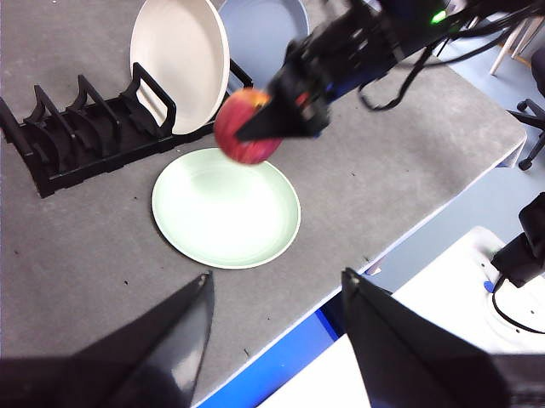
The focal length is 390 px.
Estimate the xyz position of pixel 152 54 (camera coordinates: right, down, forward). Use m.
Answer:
(-0.187, -0.223, 0.578)

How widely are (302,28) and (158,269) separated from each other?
41.5 centimetres

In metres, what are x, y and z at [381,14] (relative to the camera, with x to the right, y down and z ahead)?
(0.090, -0.168, 0.342)

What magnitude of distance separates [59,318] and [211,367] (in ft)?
0.553

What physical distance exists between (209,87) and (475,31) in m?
0.328

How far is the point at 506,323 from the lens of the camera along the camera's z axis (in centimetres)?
54.6

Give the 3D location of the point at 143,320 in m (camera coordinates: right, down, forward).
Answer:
(-0.033, 0.028, 0.095)

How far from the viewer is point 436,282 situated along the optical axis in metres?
0.559

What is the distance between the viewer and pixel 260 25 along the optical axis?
2.078 ft

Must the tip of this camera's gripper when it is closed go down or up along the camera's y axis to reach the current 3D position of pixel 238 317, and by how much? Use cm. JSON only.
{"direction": "down", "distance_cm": 10.7}

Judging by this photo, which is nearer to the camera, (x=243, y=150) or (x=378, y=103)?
(x=243, y=150)

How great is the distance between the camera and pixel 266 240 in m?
0.522

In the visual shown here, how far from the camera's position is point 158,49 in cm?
57.4

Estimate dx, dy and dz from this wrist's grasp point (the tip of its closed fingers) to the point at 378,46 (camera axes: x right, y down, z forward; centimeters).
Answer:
(9.0, -17.0, 21.7)

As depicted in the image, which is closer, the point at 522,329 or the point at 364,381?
the point at 364,381

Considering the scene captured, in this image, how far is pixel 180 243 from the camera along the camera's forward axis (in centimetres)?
48.5

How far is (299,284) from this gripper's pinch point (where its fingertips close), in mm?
379

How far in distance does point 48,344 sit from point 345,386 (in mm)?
321

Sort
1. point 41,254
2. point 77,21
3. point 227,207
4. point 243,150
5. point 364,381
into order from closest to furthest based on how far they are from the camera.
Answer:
1. point 364,381
2. point 243,150
3. point 41,254
4. point 227,207
5. point 77,21

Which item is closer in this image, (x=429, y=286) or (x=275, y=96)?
(x=275, y=96)

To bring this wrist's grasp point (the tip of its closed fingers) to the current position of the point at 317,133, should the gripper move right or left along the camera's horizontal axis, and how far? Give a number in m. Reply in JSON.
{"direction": "right", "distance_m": 0.038}

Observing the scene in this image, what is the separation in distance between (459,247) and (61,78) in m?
0.678

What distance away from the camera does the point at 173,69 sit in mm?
573

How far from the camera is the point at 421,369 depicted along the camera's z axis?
7.6cm

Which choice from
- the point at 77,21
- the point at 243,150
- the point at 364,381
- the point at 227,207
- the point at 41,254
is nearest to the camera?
the point at 364,381

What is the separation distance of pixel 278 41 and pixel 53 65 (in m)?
0.364

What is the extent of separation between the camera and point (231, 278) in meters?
0.484
